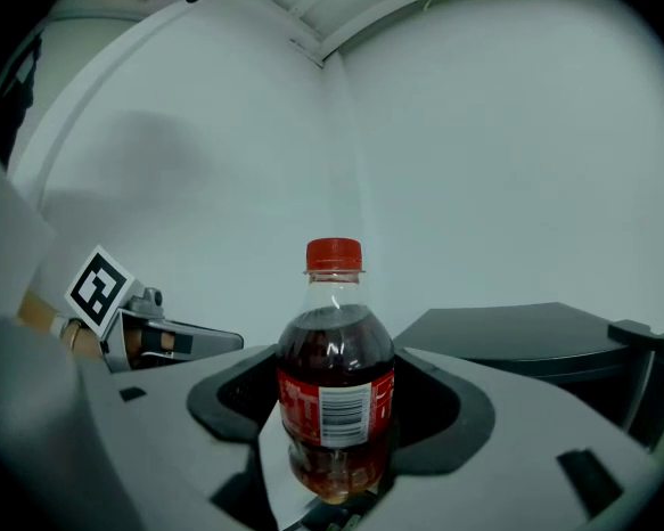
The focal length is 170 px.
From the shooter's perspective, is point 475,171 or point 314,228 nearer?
point 475,171

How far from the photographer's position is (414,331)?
29.0cm

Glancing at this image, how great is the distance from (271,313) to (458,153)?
2.524 ft

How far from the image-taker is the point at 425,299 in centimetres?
50.2

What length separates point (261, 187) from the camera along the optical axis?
1.614 feet

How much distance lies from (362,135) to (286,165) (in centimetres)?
38.0

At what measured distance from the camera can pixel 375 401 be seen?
5.9 cm

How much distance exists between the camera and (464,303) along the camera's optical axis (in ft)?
1.379

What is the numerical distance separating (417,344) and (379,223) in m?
0.476

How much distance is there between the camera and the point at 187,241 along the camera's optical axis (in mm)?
341

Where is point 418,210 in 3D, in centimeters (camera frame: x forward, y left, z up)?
(51.5, -28.4, 18.3)

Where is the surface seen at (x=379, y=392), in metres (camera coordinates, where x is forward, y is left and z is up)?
(0.061, -0.020, -0.054)

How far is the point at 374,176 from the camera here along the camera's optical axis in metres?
0.619

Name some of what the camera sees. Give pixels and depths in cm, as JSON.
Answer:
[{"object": "red-capped cola bottle", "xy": [334, 369], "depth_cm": 5.8}]

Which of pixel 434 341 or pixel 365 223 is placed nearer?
pixel 434 341

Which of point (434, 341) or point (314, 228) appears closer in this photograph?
point (434, 341)

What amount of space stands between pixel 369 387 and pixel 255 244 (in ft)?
1.588

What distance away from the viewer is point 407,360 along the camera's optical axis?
6.5 centimetres
